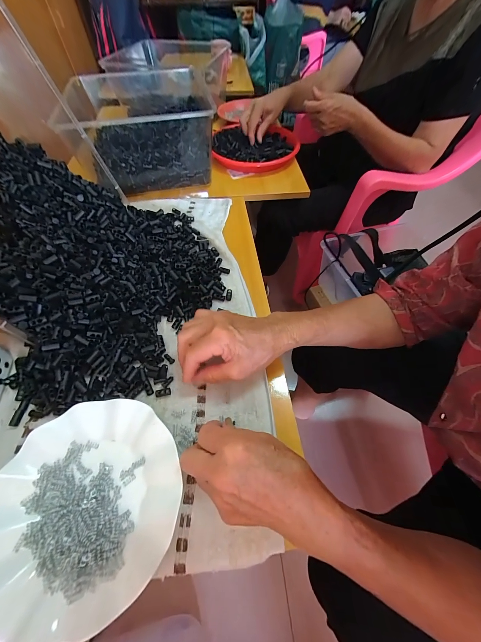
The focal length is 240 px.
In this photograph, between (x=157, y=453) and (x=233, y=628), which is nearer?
(x=157, y=453)

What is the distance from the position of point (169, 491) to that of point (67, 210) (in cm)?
41.2

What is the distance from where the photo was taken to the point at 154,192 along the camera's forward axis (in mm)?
548

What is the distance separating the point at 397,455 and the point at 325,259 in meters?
0.59

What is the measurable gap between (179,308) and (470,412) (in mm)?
378

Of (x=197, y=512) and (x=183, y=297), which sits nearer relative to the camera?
(x=197, y=512)

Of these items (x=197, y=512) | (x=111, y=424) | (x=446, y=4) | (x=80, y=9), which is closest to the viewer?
(x=197, y=512)

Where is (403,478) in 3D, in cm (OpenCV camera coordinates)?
(43.4, 41.9, 64.5)

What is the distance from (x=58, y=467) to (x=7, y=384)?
0.13m

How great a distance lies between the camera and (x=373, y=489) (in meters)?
0.63

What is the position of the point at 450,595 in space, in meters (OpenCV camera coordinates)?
(0.164, 0.215, 0.189)

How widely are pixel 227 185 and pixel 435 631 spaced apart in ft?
2.46

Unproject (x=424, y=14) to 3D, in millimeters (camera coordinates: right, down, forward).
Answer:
(410, -680, 536)

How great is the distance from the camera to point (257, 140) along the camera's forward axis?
653mm

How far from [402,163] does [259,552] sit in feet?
2.79

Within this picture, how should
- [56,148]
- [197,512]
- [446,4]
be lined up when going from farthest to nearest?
[446,4] > [56,148] > [197,512]

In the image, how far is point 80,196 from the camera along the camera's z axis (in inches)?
14.69

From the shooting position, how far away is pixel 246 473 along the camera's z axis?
20.5 cm

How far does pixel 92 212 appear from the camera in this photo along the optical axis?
0.38 m

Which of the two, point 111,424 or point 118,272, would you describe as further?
point 118,272

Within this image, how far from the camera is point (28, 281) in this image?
30.8cm

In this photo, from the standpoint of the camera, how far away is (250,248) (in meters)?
0.68

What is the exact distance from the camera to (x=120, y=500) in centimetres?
24.9
